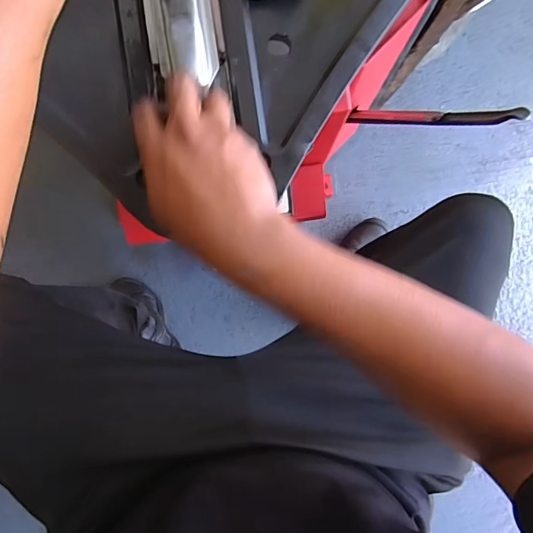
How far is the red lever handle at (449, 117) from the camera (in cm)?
58.2
